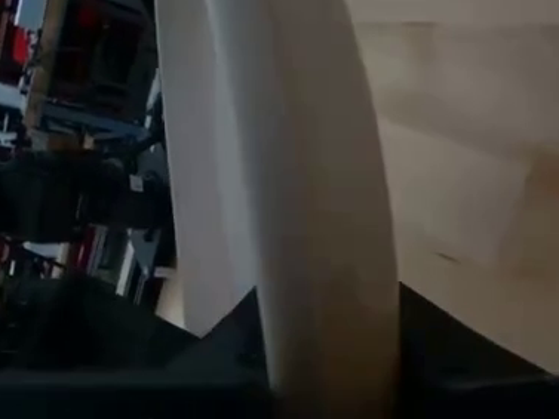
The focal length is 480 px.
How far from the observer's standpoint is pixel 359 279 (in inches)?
2.62

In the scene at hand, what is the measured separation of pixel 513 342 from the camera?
0.164 m

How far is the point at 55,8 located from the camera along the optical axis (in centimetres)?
201.6

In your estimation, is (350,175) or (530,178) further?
(530,178)

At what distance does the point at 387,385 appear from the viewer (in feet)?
0.222

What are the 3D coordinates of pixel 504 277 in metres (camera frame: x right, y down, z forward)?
(0.081, 0.024, 0.170)

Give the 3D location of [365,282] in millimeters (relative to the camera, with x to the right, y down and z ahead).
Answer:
(12, 10, 67)

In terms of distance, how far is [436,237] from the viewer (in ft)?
0.657

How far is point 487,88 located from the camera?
7.51 inches

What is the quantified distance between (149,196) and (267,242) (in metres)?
0.444

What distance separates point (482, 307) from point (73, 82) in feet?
9.856

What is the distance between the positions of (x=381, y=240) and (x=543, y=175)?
12.5cm

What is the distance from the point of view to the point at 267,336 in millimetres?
64

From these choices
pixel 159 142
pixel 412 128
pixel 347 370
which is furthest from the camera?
pixel 159 142

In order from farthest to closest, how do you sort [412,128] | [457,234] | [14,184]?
[14,184], [412,128], [457,234]

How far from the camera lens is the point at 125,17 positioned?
2793 mm

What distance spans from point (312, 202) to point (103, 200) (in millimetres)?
451

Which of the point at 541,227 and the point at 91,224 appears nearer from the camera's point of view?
the point at 541,227

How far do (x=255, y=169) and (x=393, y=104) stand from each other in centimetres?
18.8

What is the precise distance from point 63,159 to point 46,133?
2009 millimetres

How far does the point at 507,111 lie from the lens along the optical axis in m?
0.181

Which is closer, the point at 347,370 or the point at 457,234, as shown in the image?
the point at 347,370

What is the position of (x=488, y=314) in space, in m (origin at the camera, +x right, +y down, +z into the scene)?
(0.076, 0.038, 0.174)
